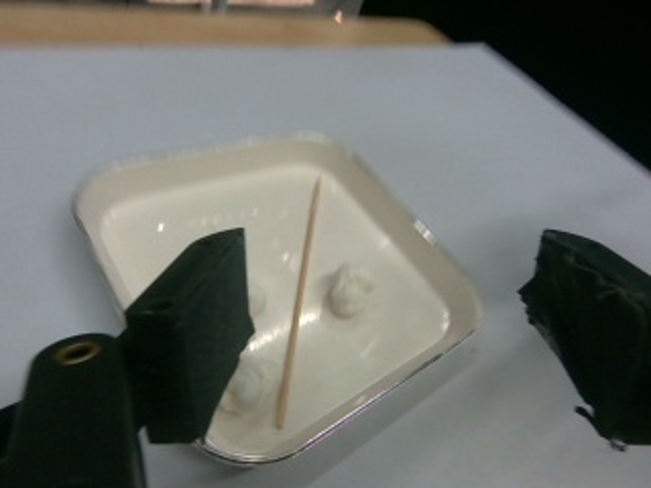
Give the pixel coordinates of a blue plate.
Not in this picture.
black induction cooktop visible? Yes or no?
No.
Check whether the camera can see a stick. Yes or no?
Yes.
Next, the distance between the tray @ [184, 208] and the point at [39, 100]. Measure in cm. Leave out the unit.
10.9
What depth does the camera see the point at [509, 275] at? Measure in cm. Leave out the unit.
26.2
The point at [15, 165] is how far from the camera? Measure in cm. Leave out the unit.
21.7
